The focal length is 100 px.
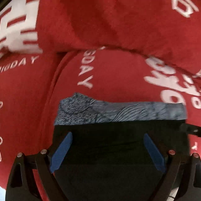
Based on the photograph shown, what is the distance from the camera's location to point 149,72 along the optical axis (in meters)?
0.259

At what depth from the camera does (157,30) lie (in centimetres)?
17.1

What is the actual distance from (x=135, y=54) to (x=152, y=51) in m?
0.061

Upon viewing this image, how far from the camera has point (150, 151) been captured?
0.079 meters

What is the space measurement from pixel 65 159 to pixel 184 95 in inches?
15.69

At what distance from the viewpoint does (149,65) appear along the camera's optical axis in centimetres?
27.6

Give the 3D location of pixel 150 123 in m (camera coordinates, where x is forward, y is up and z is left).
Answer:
(0.123, -0.034, -0.073)

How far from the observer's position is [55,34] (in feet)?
0.585

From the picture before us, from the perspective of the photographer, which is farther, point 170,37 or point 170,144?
point 170,37

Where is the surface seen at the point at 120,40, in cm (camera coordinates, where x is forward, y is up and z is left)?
(23.1, 17.6, -5.5)

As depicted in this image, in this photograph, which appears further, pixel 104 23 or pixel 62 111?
pixel 104 23

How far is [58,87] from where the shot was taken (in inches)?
8.44

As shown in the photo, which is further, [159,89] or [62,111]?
[159,89]

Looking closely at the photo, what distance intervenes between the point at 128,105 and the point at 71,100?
0.257ft

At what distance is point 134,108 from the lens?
12.4 centimetres

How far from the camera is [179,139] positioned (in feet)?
0.392

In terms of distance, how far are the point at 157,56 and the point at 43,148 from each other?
44.0 centimetres
